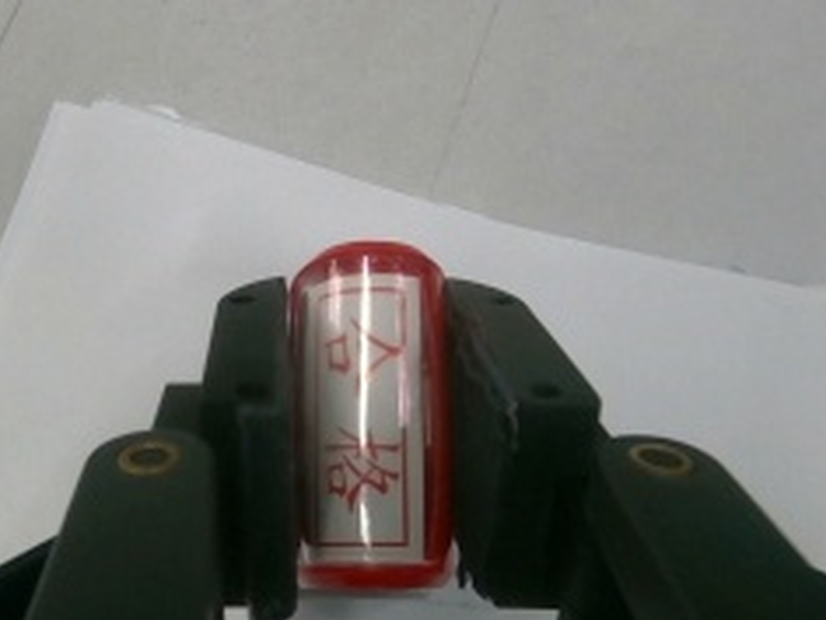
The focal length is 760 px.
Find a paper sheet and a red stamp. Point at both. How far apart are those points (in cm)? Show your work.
Paper sheet: at (691, 376), depth ≈ 13.5 cm
Red stamp: at (369, 425), depth ≈ 10.2 cm
Offset in the image plane ≈ 6.1 cm
Depth offset = 13.5 − 10.2 = 3.3 cm
Straight-line distance = √(offset in the image plane² + depth offset²) = √(6.1² + 3.3²) = 6.9 cm
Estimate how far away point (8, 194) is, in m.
0.145
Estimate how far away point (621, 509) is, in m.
0.073
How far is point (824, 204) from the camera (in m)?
0.146
